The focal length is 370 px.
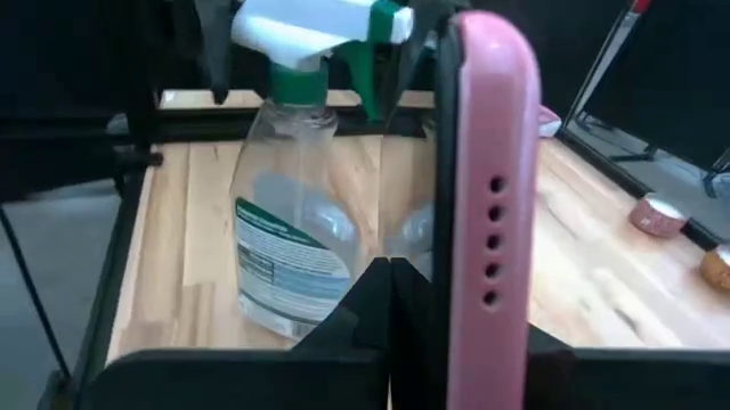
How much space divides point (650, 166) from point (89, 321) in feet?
9.76

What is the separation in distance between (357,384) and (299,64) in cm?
18.8

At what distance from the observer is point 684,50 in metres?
2.20

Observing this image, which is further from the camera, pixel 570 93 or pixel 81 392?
pixel 570 93

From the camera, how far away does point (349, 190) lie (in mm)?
514

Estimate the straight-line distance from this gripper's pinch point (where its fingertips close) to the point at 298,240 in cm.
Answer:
14.0

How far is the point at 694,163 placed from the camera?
229.6 centimetres

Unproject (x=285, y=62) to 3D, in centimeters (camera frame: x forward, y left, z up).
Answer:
(19.6, 4.2, 7.7)

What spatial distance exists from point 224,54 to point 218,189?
0.34m

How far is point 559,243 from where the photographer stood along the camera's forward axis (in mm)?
484

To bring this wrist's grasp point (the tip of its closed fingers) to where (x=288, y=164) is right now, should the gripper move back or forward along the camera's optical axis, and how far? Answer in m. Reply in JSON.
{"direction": "forward", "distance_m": 0.109}

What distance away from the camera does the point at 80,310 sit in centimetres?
108.5

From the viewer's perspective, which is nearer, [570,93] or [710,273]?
[710,273]

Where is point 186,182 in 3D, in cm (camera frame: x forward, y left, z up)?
(47.9, 23.3, 3.2)

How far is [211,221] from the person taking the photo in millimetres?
432

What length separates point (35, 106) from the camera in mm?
506

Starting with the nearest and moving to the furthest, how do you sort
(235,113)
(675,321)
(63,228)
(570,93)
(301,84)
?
(301,84)
(675,321)
(235,113)
(63,228)
(570,93)

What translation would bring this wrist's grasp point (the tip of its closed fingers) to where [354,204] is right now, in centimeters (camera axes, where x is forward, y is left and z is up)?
(38.4, 2.5, 2.2)

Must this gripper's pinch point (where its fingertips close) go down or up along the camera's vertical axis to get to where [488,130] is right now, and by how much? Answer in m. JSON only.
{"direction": "up", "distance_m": 0.028}

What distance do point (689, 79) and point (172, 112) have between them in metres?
2.86

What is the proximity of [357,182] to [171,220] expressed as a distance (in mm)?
242

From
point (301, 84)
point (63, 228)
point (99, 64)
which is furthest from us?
point (63, 228)

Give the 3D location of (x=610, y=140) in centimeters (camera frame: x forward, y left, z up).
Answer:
(261.4, -174.8, 47.6)

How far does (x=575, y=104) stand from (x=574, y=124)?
3.467 feet

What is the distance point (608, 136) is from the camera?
8.738 ft

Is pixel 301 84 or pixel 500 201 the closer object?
pixel 500 201

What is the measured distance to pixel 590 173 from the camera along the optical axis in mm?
639
